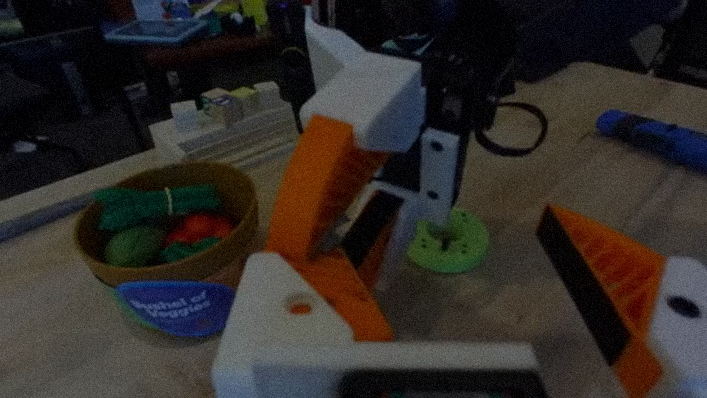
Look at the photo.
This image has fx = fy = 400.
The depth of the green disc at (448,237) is 40.8 centimeters.
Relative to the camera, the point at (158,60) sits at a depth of 131.2 centimeters.
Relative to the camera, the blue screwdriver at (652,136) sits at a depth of 54.1 centimeters.
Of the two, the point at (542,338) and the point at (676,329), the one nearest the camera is the point at (676,329).
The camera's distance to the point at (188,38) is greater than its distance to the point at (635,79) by 62.5 centimeters.
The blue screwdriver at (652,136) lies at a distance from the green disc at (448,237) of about 35.7 centimeters.
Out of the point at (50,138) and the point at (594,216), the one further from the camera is the point at (50,138).
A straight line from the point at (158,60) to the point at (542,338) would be 138.2 centimeters long.
